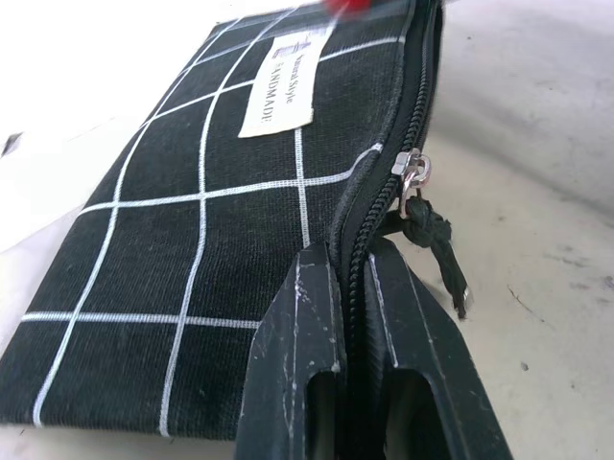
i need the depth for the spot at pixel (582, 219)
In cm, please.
15.7
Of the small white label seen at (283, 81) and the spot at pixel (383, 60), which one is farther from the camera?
small white label seen at (283, 81)
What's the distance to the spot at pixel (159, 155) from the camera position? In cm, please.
15.2
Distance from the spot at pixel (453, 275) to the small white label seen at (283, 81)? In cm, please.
9.2
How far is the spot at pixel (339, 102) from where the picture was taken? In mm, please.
120
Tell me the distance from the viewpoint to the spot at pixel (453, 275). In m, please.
0.127
